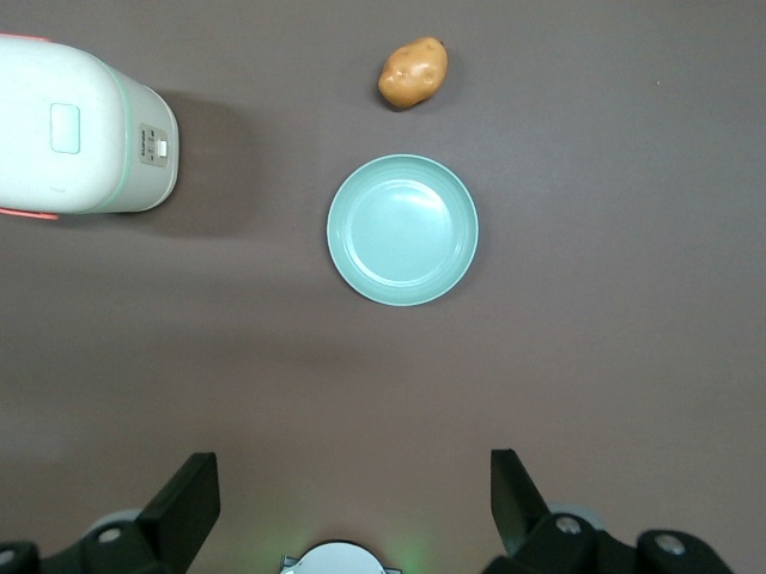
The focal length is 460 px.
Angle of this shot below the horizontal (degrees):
81 deg
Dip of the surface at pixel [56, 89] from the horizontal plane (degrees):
4 deg
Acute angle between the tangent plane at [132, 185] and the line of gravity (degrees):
3 deg
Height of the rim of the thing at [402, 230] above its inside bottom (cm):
1.5 cm
